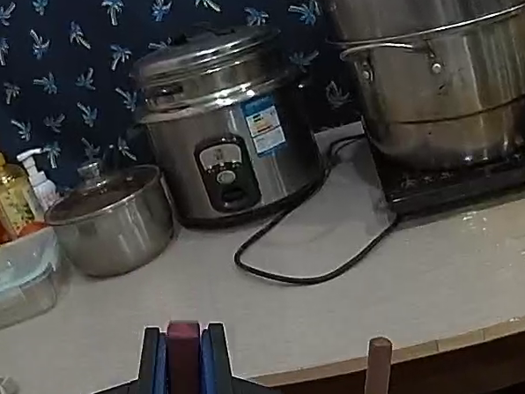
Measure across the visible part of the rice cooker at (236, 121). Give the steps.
Real span ~ 23.1 cm
Endpoints: (155, 155), (302, 94)
Span in the image = sqrt((302 - 155)**2 + (155 - 94)**2) = 159 px
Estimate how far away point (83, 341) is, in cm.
65.5
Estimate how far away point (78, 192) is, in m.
0.812
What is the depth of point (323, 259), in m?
0.627
